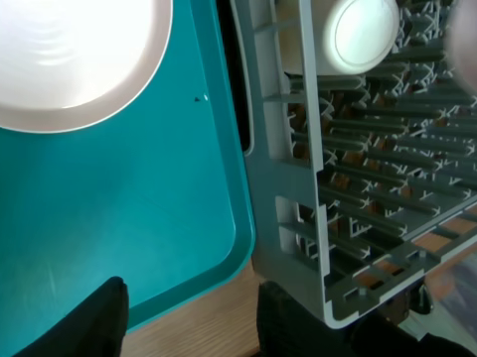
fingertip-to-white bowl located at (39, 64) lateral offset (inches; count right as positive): -4.4
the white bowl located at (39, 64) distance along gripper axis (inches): 6.8
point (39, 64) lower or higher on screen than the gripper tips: higher
